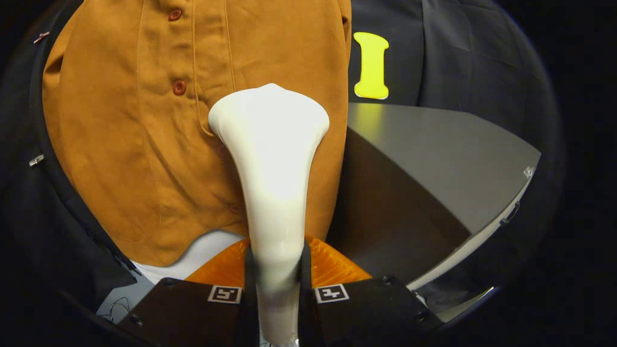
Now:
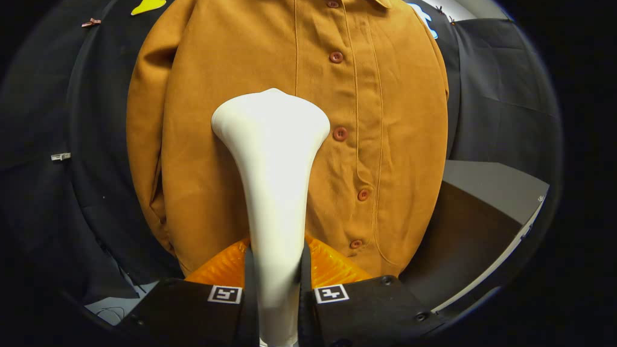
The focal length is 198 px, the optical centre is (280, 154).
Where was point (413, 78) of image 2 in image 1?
[282, 9]
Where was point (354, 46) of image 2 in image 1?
out of view
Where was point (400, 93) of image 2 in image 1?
[258, 29]
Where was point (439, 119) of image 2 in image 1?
[328, 52]
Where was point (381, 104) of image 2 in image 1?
[228, 46]
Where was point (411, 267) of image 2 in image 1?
[334, 235]
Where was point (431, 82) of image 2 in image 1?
[316, 11]
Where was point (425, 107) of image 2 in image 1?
[303, 39]
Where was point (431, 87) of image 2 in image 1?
[316, 16]
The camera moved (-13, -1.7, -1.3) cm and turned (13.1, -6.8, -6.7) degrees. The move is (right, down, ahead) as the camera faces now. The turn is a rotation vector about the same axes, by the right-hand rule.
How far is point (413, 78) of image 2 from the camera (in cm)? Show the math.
Match in image 1: (282, 9)
Lens distortion: too large to triangulate
Depth by eye ≈ 19.2 cm
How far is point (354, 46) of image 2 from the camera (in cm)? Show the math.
Match in image 1: out of view, so can't triangulate
Depth by eye ≈ 18.1 cm
